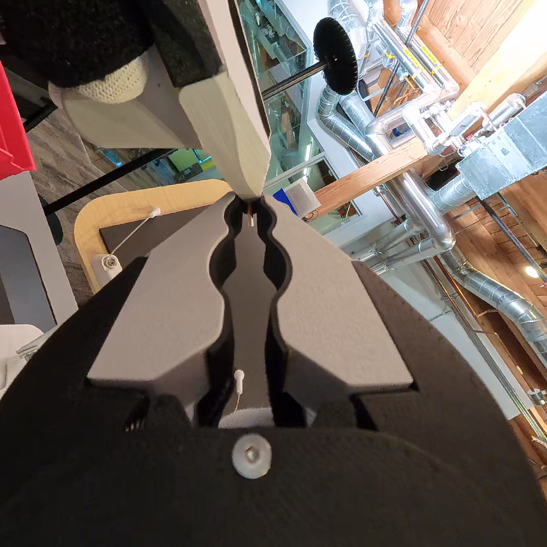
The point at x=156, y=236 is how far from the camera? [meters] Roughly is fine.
0.3 meters
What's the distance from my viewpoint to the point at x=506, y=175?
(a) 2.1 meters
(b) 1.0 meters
a
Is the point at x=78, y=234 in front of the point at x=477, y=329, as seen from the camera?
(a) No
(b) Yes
b
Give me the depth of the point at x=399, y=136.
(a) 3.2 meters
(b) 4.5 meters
a
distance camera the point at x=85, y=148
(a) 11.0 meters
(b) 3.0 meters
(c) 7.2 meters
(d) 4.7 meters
b
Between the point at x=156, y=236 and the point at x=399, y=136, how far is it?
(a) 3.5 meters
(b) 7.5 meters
a
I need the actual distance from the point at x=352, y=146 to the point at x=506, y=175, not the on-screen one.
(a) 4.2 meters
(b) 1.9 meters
b
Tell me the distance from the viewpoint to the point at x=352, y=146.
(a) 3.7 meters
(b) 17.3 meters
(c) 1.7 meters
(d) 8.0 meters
a
